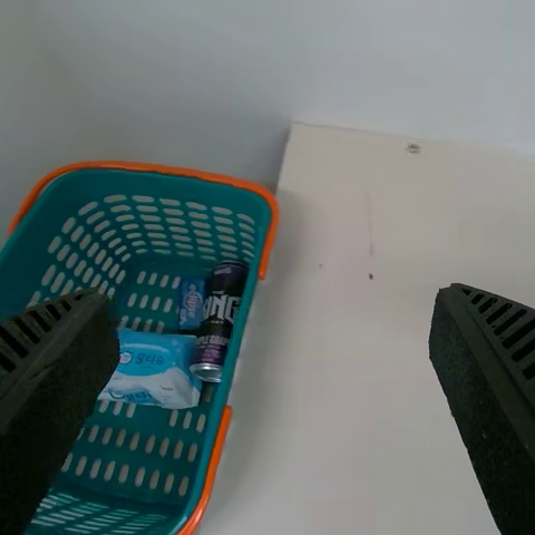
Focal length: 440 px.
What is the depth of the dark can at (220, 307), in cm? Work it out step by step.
Real span ~ 15.8 cm
Edges: (203, 379), (232, 261)
Span in pixels = sqrt((232 - 203)**2 + (379 - 261)**2) = 122 px
Distance from the camera = focal length * real span / span in pixels = 440 * 15.8 / 122 = 57.0 cm
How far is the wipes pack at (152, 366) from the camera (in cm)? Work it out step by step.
Real span ~ 8.6 cm
Edges: (148, 403), (157, 334)
Span in pixels = sqrt((157 - 148)**2 + (403 - 334)**2) = 70 px
Distance from the camera = focal length * real span / span in pixels = 440 * 8.6 / 70 = 54.1 cm
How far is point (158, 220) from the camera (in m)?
0.58
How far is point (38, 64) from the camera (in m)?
0.53
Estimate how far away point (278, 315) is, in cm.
47.2
